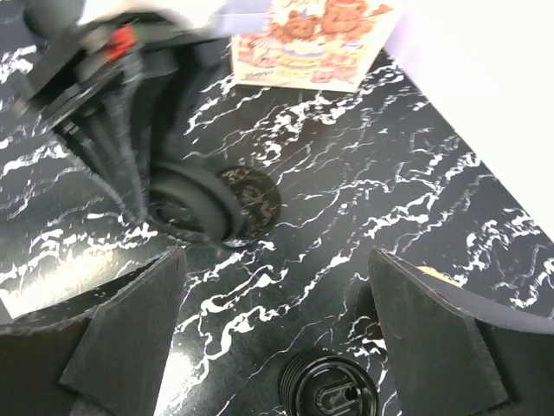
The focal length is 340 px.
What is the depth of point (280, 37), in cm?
46.1
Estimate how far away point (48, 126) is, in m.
0.196
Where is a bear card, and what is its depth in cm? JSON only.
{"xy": [314, 43], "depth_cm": 47.5}
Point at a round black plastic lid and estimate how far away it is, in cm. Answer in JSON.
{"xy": [322, 383], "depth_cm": 35.5}
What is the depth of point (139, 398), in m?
0.101
